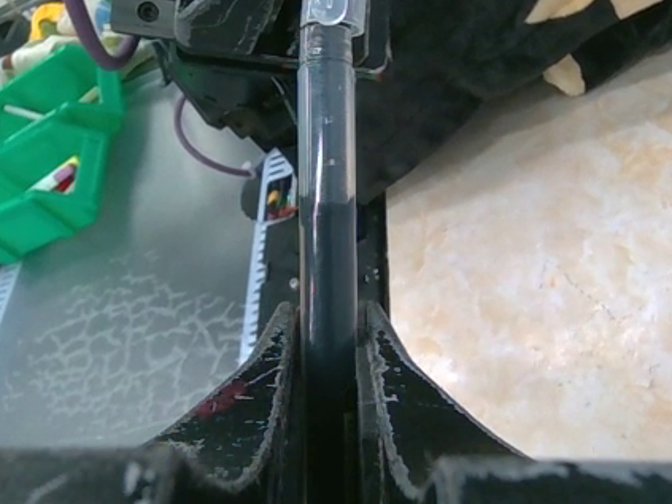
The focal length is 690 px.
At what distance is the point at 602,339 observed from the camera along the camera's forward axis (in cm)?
45.0

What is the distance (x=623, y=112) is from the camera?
53.7 cm

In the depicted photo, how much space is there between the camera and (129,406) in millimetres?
618

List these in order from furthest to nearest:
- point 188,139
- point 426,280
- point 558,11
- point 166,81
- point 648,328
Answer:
point 166,81, point 188,139, point 426,280, point 558,11, point 648,328

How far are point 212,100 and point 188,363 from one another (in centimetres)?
34.2

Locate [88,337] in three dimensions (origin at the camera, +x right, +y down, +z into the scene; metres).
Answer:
(-0.247, 0.085, 0.696)

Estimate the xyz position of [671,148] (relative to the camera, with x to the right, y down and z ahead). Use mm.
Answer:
(250, -77, 499)

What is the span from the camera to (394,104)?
1.775 feet

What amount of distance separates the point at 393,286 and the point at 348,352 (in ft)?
1.458

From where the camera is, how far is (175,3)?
0.192 m

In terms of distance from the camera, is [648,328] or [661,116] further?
[661,116]

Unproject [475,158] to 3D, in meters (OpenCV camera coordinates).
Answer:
(0.121, -0.081, 0.586)

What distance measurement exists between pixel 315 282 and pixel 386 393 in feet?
0.070

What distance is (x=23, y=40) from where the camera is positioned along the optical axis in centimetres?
139.3

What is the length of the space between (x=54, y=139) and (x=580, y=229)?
0.631 meters

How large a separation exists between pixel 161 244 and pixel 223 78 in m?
0.452

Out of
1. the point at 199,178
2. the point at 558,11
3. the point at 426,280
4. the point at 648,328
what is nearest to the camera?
the point at 648,328

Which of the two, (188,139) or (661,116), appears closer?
(661,116)

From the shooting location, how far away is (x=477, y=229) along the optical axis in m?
0.547

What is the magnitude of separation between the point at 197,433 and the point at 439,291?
46.1 cm

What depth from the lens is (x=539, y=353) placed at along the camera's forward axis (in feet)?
1.532

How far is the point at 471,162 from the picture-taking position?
0.586 m
